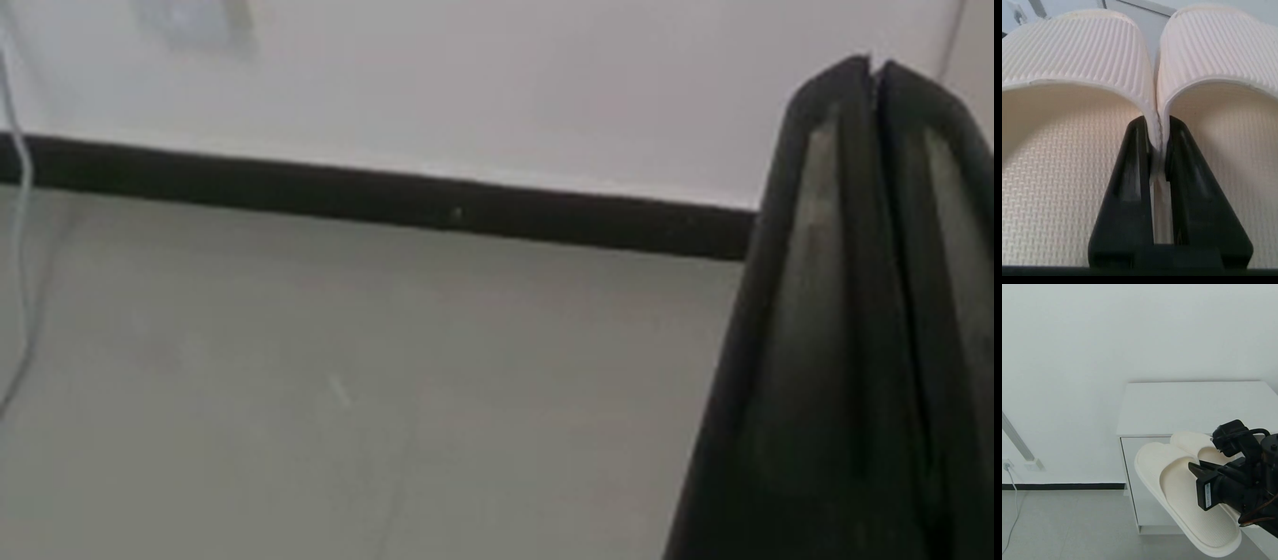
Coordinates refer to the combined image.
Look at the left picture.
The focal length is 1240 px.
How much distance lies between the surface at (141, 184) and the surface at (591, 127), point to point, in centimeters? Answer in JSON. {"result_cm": 34.8}
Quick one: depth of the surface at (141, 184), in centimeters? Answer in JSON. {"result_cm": 98.9}
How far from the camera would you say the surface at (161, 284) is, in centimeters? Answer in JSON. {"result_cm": 96.4}
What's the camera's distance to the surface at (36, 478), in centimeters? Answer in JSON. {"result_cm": 89.8}
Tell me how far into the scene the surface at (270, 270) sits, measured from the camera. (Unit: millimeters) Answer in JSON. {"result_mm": 962}
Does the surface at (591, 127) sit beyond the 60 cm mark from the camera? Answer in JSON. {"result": true}
